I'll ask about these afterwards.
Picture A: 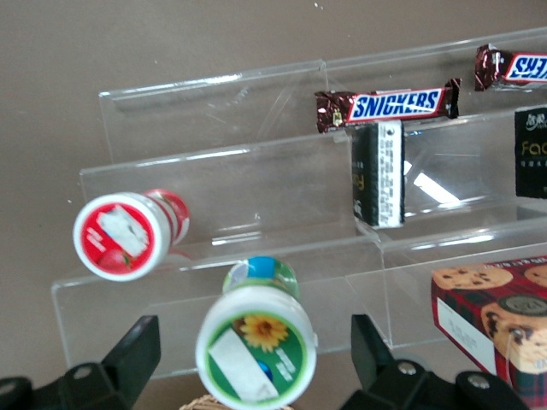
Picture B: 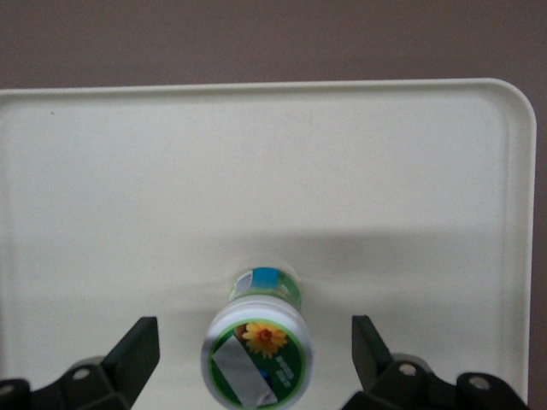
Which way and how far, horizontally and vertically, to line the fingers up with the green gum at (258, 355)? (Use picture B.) Roughly 0.001m to the right and 0.016m down.
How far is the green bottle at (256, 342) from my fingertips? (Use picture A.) approx 0.012m
